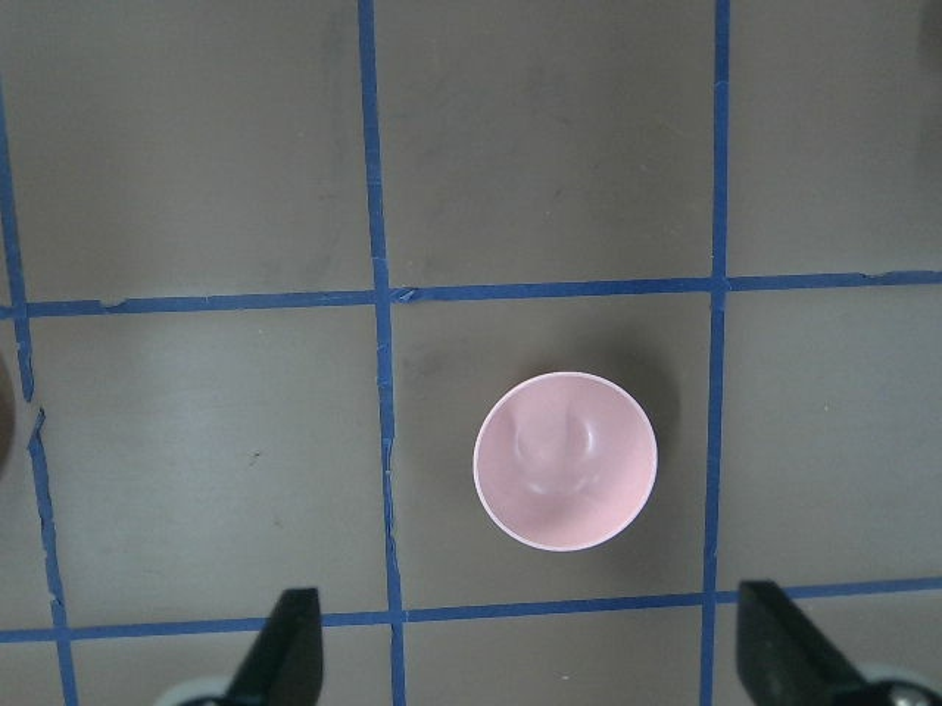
> how far do the fingers have to go forward to get to the bowl @ (567, 447)
(A) 33 cm (B) 97 cm (C) 56 cm
(A) 33 cm
> Would the gripper have to move left or right to meet the bowl @ (567, 447)?
(A) right (B) left
(A) right
